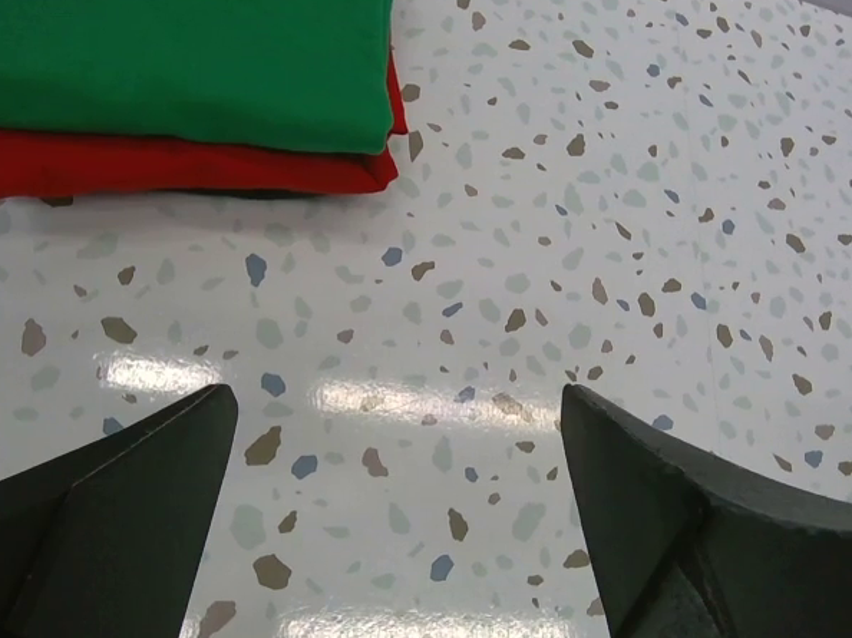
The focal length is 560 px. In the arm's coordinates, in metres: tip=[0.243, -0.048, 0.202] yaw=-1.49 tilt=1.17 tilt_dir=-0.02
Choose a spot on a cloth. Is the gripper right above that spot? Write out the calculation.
Cloth: at (23, 164)
Going straight down, the gripper lands at: (327, 447)
Offset right in the picture ≈ -0.165 m
Offset up in the picture ≈ 0.131 m
Picture right, in the arm's axes = (cos(yaw), sin(yaw)) = (cos(-1.49), sin(-1.49)) = (0.081, -0.997)
Picture up, in the arm's axes = (-sin(yaw), cos(yaw)) = (0.997, 0.081)
Move = offset right * picture right + offset up * picture up = -0.165 * (0.081, -0.997) + 0.131 * (0.997, 0.081) = (0.117, 0.175) m
New position = tip + move = (0.243, -0.048) + (0.117, 0.175) = (0.360, 0.127) m
Distance to move = sqrt(0.117^2 + 0.175^2) = 0.211 m
Lined up (within 0.02 m)? 0.211 >= 0.02, so no
